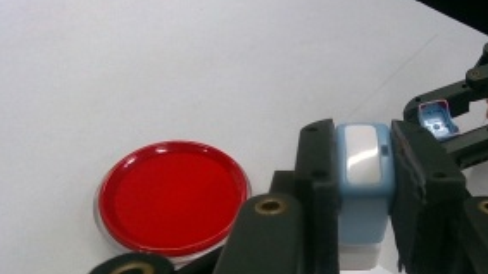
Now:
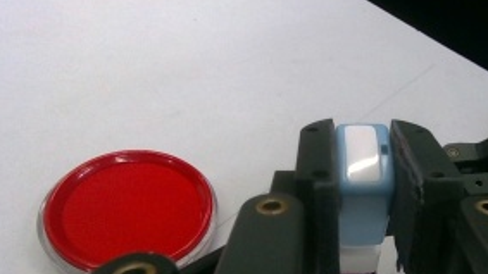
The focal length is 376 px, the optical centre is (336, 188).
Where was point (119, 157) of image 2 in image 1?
[159, 148]
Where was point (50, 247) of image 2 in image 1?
[108, 234]
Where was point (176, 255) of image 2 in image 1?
[222, 234]
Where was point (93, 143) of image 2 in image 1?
[127, 138]
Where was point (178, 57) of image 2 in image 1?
[192, 48]
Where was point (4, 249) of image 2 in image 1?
[67, 239]
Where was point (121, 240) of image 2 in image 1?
[170, 224]
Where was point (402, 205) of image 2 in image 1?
on the gripper
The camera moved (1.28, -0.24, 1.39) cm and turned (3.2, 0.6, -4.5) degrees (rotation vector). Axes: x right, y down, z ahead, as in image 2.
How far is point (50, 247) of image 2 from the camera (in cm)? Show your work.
Same point in image 1: (108, 234)
Lens distortion: small
Corrected for the turn = (108, 234) rotated by (-3.2, -0.6, 4.5) degrees = (97, 237)
Parallax in x = 97 - 50 = 47 px
Pixels from centre = 97 - 336 = -239 px
Depth = (focal length · move right - pixels from centre · move ahead) / parallax = (376 · 1.28 - (-239) · 1.39) / 47 = (481.28 - (-332.21)) / 47 = 813.49 / 47 = 17.3 cm
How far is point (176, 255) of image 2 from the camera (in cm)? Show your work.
Same point in image 1: (222, 234)
Lens distortion: small
Corrected for the turn = (222, 234) rotated by (-3.2, -0.6, 4.5) degrees = (213, 246)
Parallax in x = 213 - 176 = 37 px
Pixels from centre = 213 - 336 = -123 px
Depth = (focal length · move right - pixels from centre · move ahead) / parallax = (376 · 1.28 - (-123) · 1.39) / 37 = (481.28 - (-170.97)) / 37 = 652.25 / 37 = 17.6 cm
